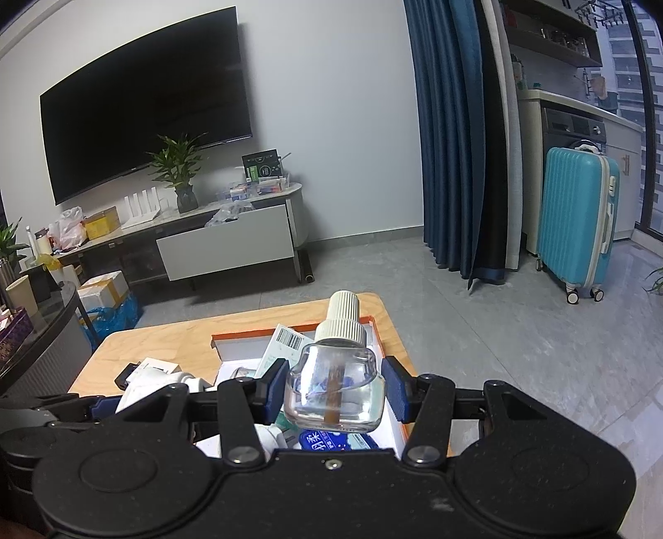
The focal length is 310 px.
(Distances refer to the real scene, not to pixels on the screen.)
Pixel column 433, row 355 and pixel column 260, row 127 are 1.35 metres apart.
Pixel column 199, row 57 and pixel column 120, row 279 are 1.18 metres apart.
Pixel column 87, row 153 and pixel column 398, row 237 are 1.93 metres apart.
